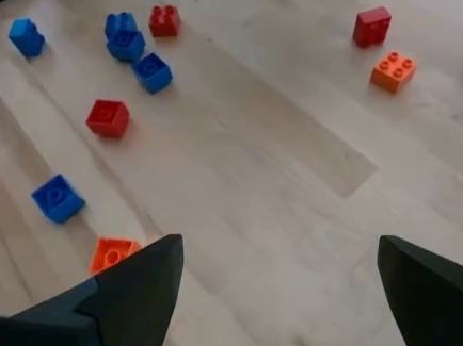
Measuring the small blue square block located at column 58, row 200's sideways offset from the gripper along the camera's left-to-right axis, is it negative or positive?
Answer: Negative.
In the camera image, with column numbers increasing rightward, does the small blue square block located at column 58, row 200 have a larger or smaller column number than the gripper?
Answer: Smaller.
